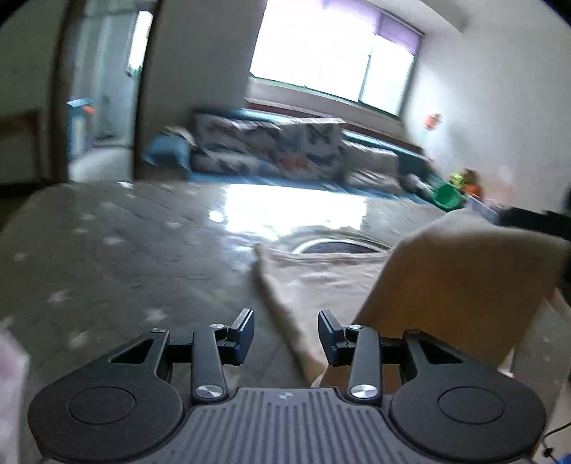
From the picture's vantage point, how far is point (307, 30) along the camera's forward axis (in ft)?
6.67

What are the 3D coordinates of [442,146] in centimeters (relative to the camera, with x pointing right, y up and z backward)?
(161.4, 108.4, -224.1)

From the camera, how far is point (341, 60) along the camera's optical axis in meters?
2.33

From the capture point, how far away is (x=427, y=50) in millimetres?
2009

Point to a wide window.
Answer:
(332, 54)

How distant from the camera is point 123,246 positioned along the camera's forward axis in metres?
0.34

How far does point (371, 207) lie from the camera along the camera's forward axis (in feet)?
2.06

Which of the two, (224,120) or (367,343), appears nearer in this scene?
(367,343)

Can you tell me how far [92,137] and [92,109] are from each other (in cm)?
46.2

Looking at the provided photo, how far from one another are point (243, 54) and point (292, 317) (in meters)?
1.99

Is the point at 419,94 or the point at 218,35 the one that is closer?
the point at 218,35

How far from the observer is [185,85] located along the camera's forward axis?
4.994 feet

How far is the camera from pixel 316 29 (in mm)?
2040

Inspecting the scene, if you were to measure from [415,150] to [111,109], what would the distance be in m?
4.13

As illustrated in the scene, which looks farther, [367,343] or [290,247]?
[290,247]

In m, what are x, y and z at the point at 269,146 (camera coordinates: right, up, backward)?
(-0.120, 0.724, -1.738)

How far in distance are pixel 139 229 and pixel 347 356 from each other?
0.41m

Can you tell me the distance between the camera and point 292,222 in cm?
49.0
